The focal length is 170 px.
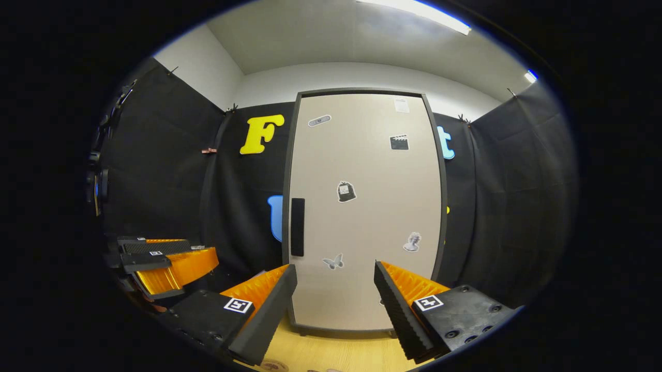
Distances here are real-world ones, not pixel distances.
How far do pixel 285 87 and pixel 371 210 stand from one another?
139.6 centimetres

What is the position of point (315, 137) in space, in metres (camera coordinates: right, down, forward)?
(-0.043, -0.154, 0.405)

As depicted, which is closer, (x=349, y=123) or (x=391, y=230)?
(x=391, y=230)

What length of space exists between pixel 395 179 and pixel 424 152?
109 millimetres

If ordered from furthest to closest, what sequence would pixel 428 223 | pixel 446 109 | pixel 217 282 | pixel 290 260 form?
pixel 446 109 → pixel 217 282 → pixel 290 260 → pixel 428 223

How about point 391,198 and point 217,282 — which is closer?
point 391,198

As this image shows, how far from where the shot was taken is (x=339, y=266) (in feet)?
1.137

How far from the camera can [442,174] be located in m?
0.329

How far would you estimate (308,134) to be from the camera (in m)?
0.410

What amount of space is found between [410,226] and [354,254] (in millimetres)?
145

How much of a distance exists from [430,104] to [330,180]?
1.323m

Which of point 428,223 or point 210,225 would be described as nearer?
point 428,223

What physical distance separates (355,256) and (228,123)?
1310mm

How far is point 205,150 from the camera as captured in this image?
2.858 feet

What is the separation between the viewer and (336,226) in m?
0.362

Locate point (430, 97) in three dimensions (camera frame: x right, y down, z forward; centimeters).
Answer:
(86.0, -91.8, 105.4)

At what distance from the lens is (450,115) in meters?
1.005

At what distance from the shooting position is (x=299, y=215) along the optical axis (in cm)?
35.6

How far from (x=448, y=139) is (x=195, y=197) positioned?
1802 millimetres

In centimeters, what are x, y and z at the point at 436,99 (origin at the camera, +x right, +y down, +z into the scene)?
(92.5, -91.3, 104.7)

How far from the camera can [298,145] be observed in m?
0.412

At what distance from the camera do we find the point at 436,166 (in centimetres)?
33.3

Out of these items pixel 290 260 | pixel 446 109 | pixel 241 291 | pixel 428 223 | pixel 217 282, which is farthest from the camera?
pixel 446 109
